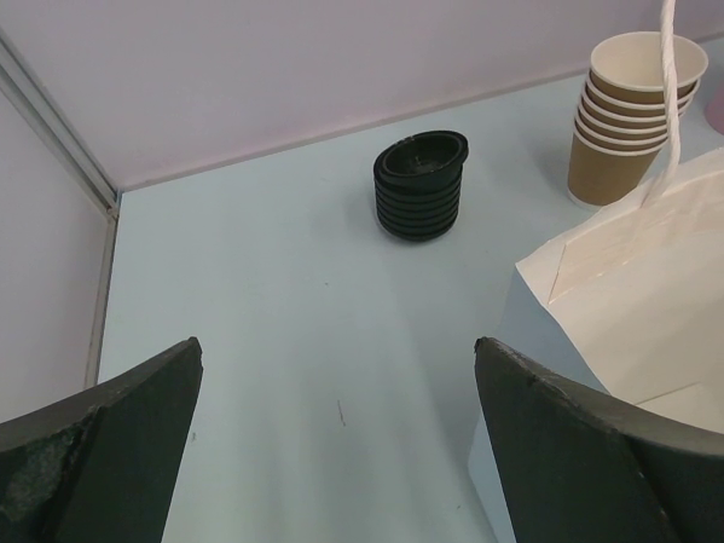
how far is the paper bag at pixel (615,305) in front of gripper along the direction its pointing 3.0 inches
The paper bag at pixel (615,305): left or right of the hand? Right
